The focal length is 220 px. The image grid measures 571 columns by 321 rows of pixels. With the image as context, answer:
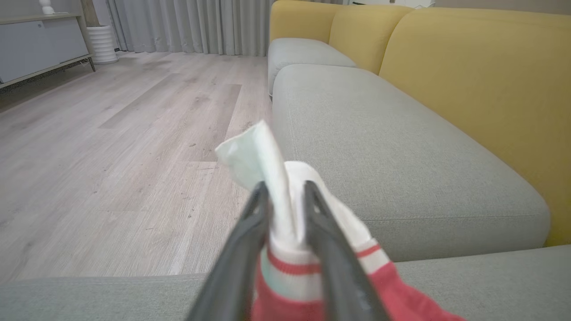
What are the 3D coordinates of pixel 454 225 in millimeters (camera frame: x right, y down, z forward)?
(303, 101, 380)

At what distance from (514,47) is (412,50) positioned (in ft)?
1.55

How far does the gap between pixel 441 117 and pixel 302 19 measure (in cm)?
192.9

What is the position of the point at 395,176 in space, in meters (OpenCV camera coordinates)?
(0.215, 0.013, 0.423)

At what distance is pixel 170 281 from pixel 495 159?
2.425 feet

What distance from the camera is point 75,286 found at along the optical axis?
23.6 centimetres

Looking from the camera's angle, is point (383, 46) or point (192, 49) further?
point (192, 49)

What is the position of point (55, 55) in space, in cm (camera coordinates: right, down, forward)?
(-178.6, -89.1, 158.9)

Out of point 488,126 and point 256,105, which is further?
point 256,105

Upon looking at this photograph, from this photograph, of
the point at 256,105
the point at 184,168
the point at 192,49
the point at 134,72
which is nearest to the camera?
the point at 184,168

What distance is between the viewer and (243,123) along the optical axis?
1.35 metres

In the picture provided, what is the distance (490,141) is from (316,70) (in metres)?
0.74

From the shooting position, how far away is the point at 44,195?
0.77 metres

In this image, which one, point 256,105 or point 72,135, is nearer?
point 72,135

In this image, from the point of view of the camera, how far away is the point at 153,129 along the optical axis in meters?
1.21

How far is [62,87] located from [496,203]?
2.60m

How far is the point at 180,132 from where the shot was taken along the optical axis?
3.954ft

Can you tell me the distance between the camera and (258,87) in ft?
6.26

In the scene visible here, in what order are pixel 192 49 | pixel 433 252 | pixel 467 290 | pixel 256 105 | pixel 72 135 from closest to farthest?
pixel 467 290
pixel 433 252
pixel 72 135
pixel 256 105
pixel 192 49

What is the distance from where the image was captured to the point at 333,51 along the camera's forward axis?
5.577ft

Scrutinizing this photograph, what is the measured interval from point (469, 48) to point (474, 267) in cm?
75.0

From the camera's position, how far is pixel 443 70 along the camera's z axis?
0.79 m

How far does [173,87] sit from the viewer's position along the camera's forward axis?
1783 mm
